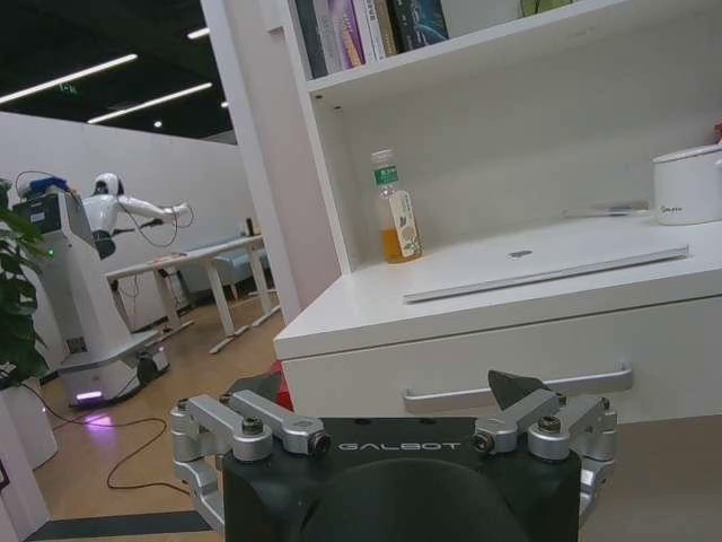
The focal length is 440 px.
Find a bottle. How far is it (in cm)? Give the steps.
Location: (397, 223)
Edge pixels: (377, 209), (410, 203)
Apparent size = √((410 − 377)² + (209 − 203)²) = 34 px
Actual size ≈ 6.0 cm
Distance = focal length × actual size ÷ apparent size = 440 × 6.0 ÷ 34 = 77.6 cm
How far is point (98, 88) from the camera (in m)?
6.348
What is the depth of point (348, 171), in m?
0.936
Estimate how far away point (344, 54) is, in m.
0.788
